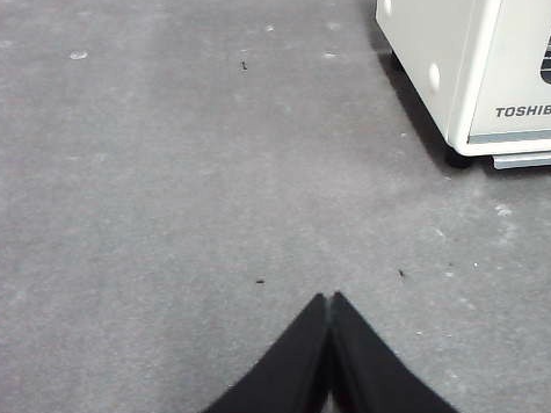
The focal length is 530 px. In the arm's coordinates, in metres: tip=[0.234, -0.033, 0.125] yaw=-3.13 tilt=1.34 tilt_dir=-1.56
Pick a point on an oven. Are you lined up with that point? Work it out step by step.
Oven: at (495, 30)
Going straight down, the gripper lands: below the picture
Error right in the picture ≈ 0.083 m
Error up in the picture ≈ 0.180 m
Picture right, in the arm's axes = (cos(yaw), sin(yaw)) = (cos(-3.13), sin(-3.13)) = (-1.000, -0.012)
Picture up, in the arm's axes = (-sin(yaw), cos(yaw)) = (0.012, -1.000)
Move = error right · picture right + error up · picture up = 0.083 · (-1.000, -0.012) + 0.180 · (0.012, -1.000) = (-0.081, -0.181) m
Target = tip + move = (0.234, -0.033) + (-0.081, -0.181) = (0.153, -0.214) m
Length of the move = √((-0.081)² + (-0.181)²) = 0.198 m
Lined up (within 0.02 m)? 0.198 ≥ 0.02, so no
